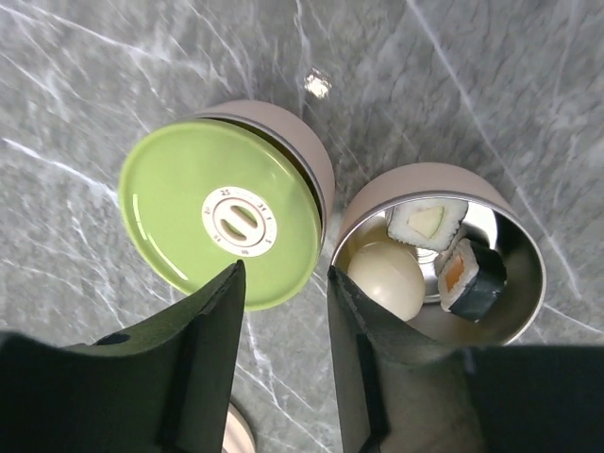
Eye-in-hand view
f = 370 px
> How much distance separates the camera from the white roll at column 429, row 222? (in centimetres) A rough figure will do.
Estimated at 22 cm.
> Taking depth into account, what's the distance between the green lid at column 222, row 212 and the black roll at column 472, row 278? (in centimetres) A rough figure will do.
Around 15 cm.
> How long would a straight line from pixel column 108, row 101 to the cream ball at column 387, row 276 be? (in centimetres) A rough figure will do.
Close to 23 cm.
> Looking at this photo, what's the depth of the cream ball at column 387, row 276? (in centimetres) A rough figure will do.
It's roughly 23 cm from the lens.
> Is the separation between the green lid at column 222, row 212 and the camera under 10 cm?
no
> What's the range from the camera to the black roll at column 472, row 278? (in centimetres) A rough figure will do.
Looks like 22 cm.
